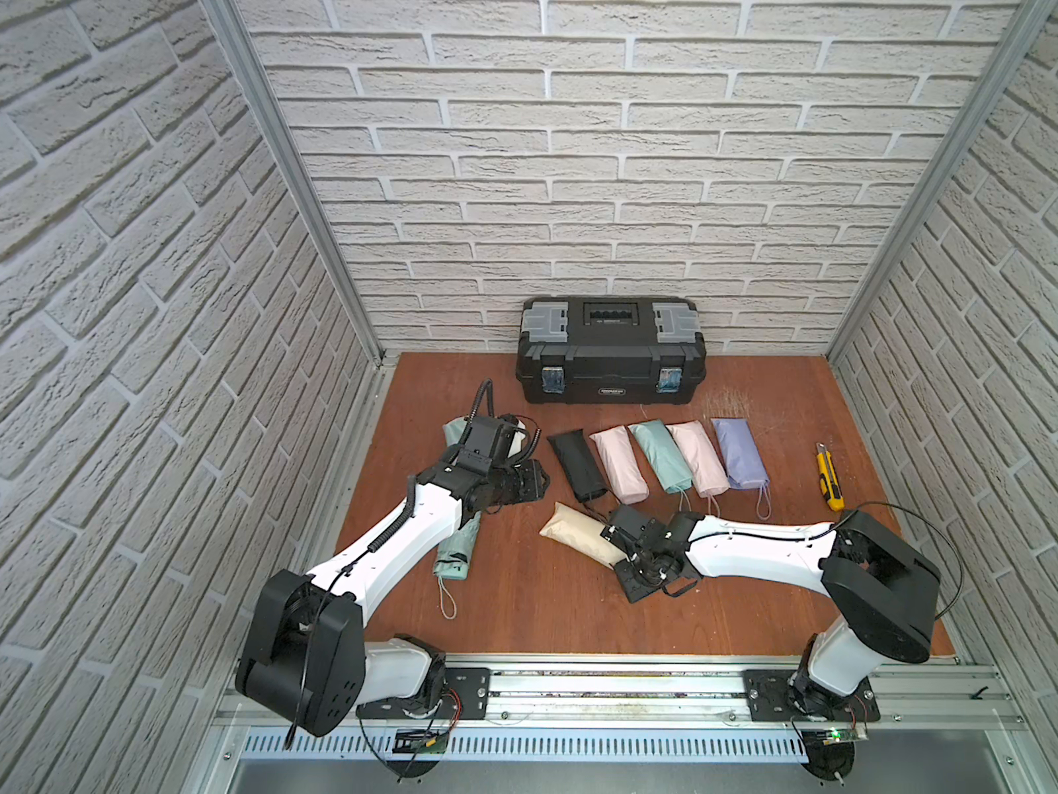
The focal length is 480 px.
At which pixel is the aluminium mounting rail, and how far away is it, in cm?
(600, 714), 74.6 cm
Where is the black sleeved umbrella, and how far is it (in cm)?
(574, 452), 101.8 cm
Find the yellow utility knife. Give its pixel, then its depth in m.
(830, 484), 0.983 m
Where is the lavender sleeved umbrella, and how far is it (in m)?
(744, 467), 0.994 m
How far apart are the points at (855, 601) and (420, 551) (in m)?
0.442
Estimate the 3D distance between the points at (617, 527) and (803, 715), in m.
0.418
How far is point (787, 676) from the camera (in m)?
0.768
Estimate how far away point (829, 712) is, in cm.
65.6
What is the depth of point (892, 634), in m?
0.444
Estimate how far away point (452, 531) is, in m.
0.586
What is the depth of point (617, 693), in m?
0.766
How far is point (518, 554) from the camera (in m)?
0.900
